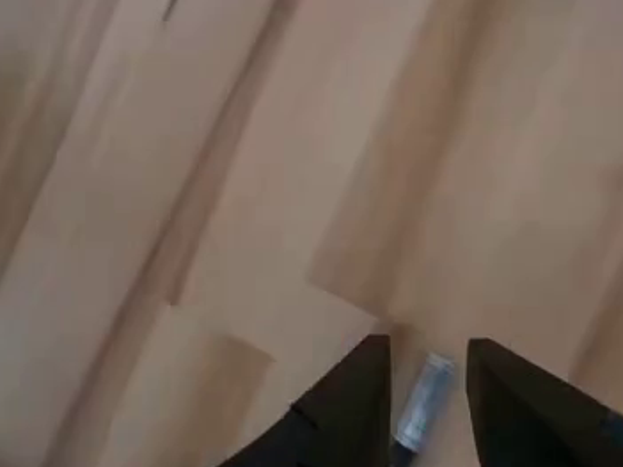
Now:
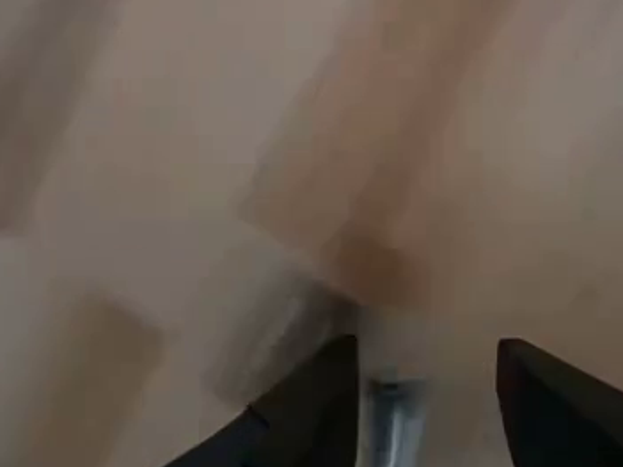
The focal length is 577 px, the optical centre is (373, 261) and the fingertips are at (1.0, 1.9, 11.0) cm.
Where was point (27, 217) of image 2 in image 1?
[187, 291]
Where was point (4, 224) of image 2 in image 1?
[173, 295]
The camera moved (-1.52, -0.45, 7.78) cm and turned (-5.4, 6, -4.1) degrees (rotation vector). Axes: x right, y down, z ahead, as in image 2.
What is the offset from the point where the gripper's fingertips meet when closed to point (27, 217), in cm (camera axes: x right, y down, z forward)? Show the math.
Match in image 1: (187, 291)
Lens distortion: small
With the camera's turn undone = (187, 291) rotated by (5.4, -6, 4.1) degrees = (118, 221)
Shift in x = 118 - 27 = 91 px
Pixels from centre = 118 - 373 = -255 px
Depth = (focal length * move right - pixels from centre * move ahead) / shift = (577 * (-1.52) - (-255) * 7.78) / 91 = (-877.04 - (-1983.9)) / 91 = 1106.86 / 91 = 12.2 cm
Right of the camera = (x - centre x) * depth / focal length = (27 - 373) * 12.2 / 577 = -7.3 cm
Down from the camera = (y - centre y) * depth / focal length = (217 - 261) * 12.2 / 577 = -0.9 cm
From the fingertips = (right, down, depth) - fingertips = (-7.3, -0.9, 12.2) - (1.0, 1.9, 11.0) = (-8.3, -2.8, 1.2) cm
Between the fingers? no
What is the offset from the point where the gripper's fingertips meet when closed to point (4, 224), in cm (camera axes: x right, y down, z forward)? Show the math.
Match in image 1: (173, 295)
Lens distortion: small
With the camera's turn undone = (173, 295) rotated by (5.4, -6, 4.1) degrees = (102, 224)
Shift in x = 102 - 4 = 98 px
Pixels from centre = 102 - 373 = -271 px
Depth = (focal length * move right - pixels from centre * move ahead) / shift = (577 * (-1.52) - (-271) * 7.78) / 98 = (-877.04 - (-2108.38)) / 98 = 1231.34 / 98 = 12.6 cm
Right of the camera = (x - centre x) * depth / focal length = (4 - 373) * 12.6 / 577 = -8.1 cm
Down from the camera = (y - centre y) * depth / focal length = (224 - 261) * 12.6 / 577 = -0.8 cm
From the fingertips = (right, down, depth) - fingertips = (-8.1, -0.8, 12.6) - (1.0, 1.9, 11.0) = (-9.1, -2.7, 1.6) cm
Between the fingers? no
